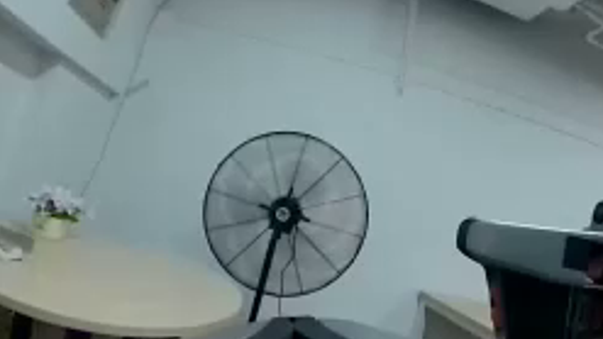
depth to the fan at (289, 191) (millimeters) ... 1751
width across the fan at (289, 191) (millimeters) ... 772
